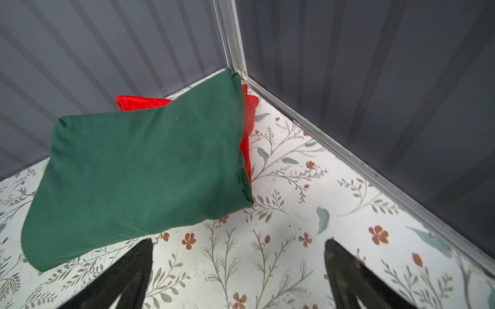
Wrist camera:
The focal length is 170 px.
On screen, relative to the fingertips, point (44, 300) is lower.
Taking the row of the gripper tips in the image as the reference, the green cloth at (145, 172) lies above it.
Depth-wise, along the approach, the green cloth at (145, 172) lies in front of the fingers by 9.7 cm.
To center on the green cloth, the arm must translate left.
